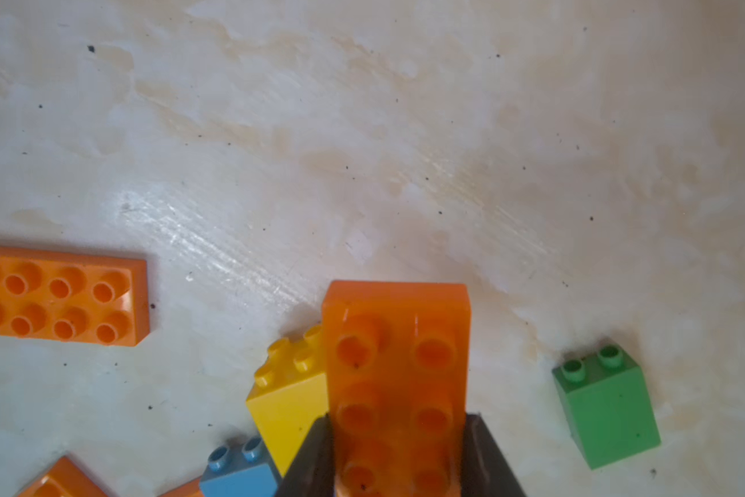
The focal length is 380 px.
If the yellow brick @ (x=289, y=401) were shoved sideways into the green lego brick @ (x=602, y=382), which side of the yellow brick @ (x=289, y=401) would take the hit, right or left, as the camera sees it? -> right
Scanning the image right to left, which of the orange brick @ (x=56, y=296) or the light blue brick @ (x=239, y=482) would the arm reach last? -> the orange brick
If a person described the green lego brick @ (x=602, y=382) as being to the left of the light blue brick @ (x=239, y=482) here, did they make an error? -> yes
